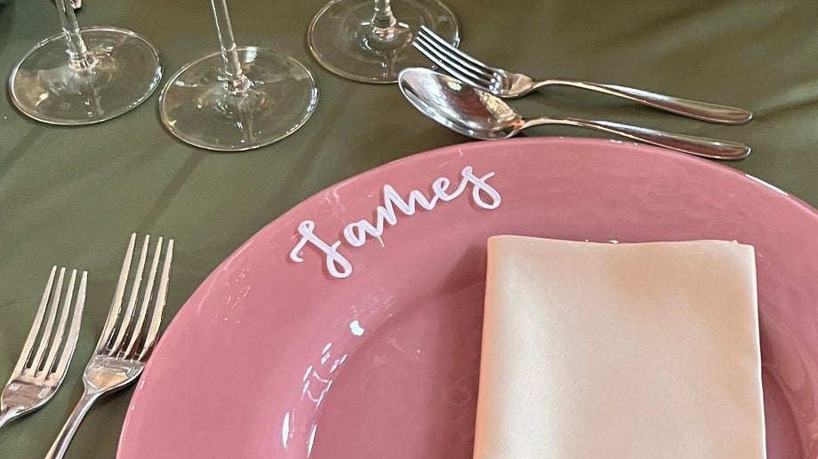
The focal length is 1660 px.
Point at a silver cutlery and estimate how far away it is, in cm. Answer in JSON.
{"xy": [506, 121], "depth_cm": 76.8}
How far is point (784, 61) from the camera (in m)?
0.814
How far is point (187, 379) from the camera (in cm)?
63.1
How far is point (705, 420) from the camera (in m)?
0.623
